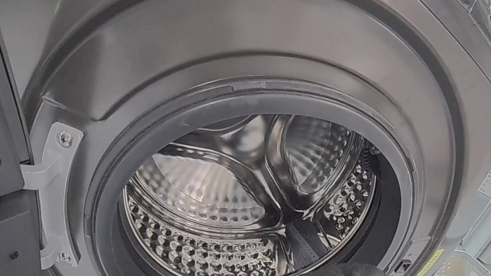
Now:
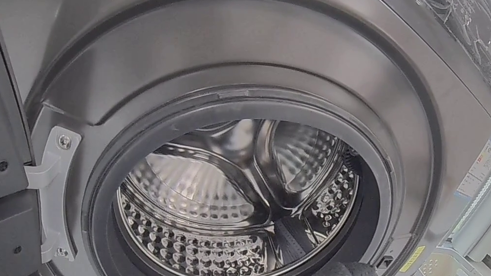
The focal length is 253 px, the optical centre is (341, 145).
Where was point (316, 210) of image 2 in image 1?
[328, 212]
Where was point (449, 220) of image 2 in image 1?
[468, 222]
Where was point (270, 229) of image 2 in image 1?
[282, 232]
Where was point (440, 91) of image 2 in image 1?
[464, 85]
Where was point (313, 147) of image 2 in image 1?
[324, 148]
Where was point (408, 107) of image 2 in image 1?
[431, 102]
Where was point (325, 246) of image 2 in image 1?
[339, 251]
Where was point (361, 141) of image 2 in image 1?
[383, 138]
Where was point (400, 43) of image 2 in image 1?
[425, 34]
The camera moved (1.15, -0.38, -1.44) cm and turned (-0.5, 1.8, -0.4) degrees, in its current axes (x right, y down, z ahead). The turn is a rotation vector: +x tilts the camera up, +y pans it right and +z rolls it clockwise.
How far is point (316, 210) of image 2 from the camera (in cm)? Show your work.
Same point in image 1: (328, 212)
Lens distortion: small
With the camera's turn undone = (328, 212) rotated by (0.5, -1.8, 0.4) degrees = (320, 210)
Disparity in x = 320 − 316 = 4 px, too small to triangulate
Estimated depth ≈ 58.7 cm
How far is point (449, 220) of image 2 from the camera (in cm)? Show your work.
Same point in image 1: (468, 222)
Lens distortion: too large to triangulate
Estimated depth ≈ 37.4 cm
